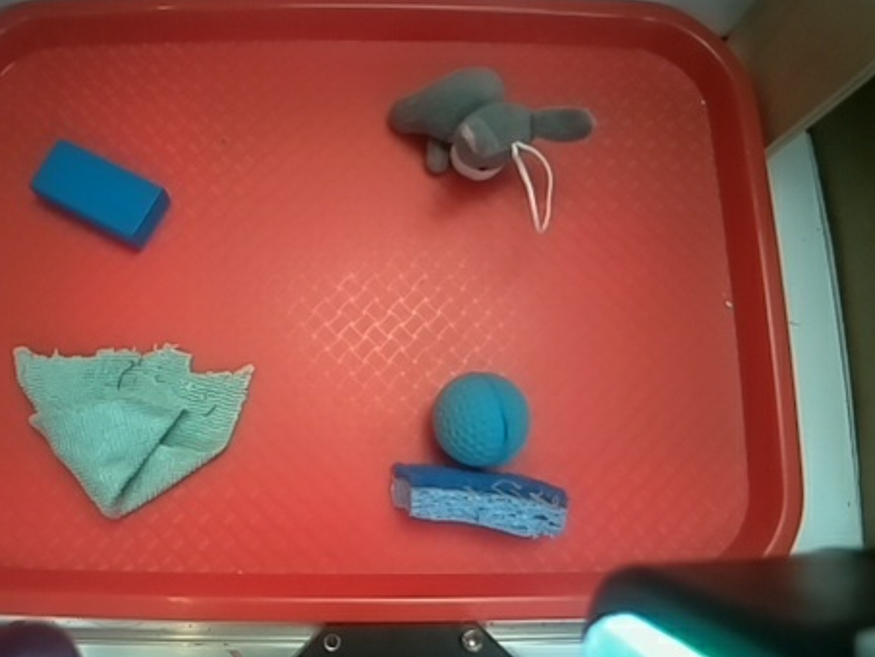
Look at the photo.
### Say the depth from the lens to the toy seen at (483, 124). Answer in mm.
264 mm.

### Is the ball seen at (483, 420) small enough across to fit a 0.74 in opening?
No.

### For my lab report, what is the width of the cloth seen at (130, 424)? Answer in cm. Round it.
8 cm.

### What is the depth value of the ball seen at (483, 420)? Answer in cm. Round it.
26 cm.

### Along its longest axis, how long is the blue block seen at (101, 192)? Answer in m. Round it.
0.06 m.

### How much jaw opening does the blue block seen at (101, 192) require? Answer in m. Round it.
0.03 m.

